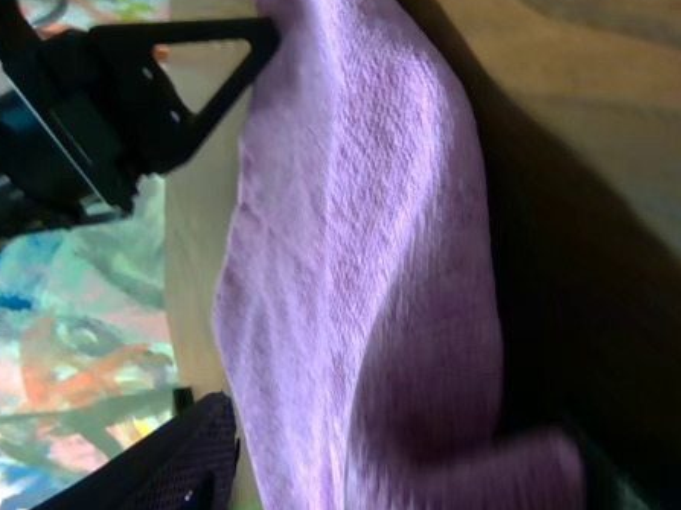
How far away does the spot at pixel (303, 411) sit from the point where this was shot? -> 22.4 cm
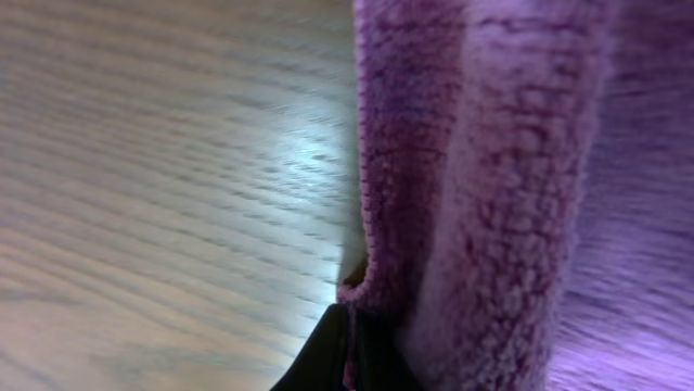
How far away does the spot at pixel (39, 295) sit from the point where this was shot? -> 13.0 cm
